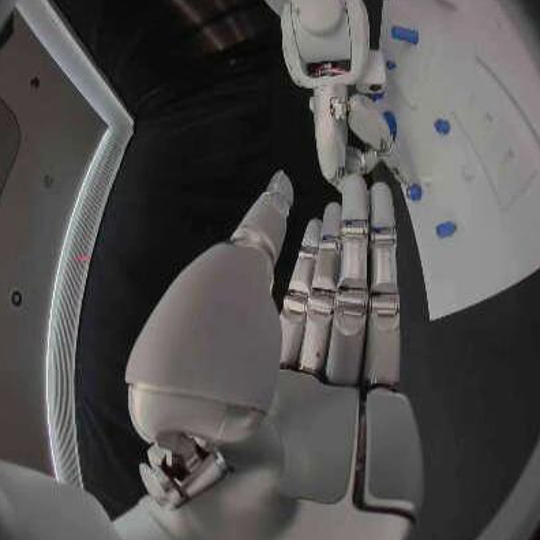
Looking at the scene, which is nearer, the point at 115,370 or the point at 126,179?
the point at 115,370

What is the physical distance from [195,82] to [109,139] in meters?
0.820

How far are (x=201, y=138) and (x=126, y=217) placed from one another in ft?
2.076

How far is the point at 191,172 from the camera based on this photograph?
36.32 inches

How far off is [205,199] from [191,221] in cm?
10.9

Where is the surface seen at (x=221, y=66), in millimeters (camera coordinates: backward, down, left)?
(-999, -1165, 335)

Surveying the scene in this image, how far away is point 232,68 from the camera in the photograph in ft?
3.313

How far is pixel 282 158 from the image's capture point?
80.7 cm

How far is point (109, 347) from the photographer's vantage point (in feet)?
2.559

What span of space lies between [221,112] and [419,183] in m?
1.150

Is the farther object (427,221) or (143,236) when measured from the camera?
(143,236)

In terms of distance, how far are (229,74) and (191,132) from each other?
1.551 ft

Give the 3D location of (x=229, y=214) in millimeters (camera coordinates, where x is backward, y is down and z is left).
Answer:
(-806, -196, 177)

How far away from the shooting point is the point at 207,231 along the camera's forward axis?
812mm

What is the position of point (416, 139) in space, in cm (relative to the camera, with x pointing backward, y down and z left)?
(-22.6, -16.9, -24.6)

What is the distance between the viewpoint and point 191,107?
1088mm

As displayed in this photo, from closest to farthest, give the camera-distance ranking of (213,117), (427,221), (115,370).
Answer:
(427,221), (115,370), (213,117)

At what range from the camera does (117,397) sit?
70.6 cm

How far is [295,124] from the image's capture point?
2.763 ft

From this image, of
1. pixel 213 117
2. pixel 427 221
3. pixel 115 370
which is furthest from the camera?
pixel 213 117

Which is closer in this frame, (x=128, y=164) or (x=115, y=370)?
(x=115, y=370)

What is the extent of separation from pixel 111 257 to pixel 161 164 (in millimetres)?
581

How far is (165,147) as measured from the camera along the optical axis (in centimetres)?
103.9
